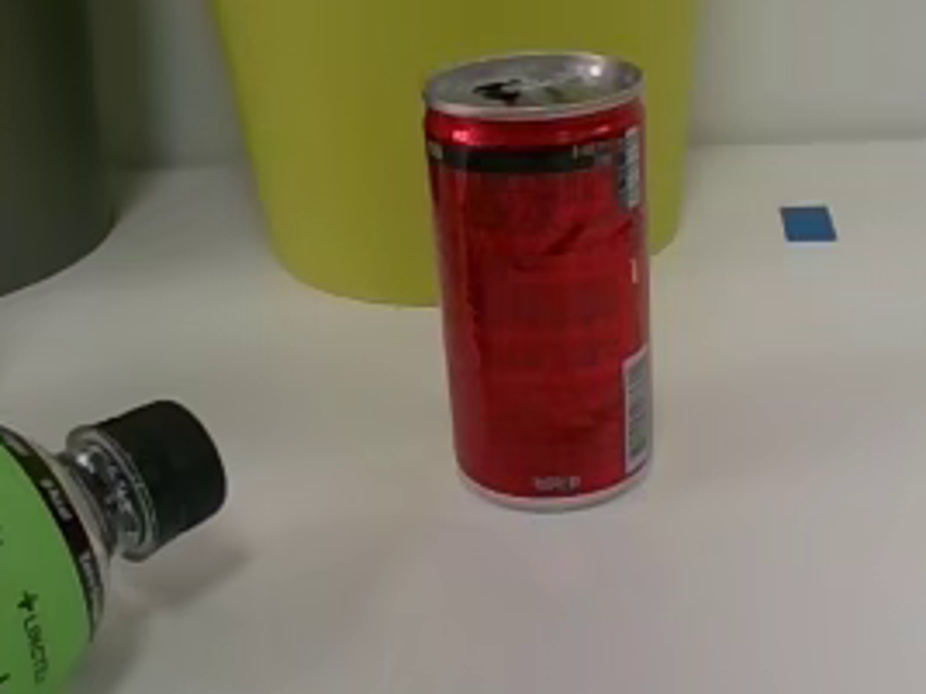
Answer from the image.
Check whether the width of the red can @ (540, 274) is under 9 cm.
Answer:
yes
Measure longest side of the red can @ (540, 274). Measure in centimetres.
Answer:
11.1
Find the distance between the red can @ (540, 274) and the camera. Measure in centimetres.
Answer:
31.3
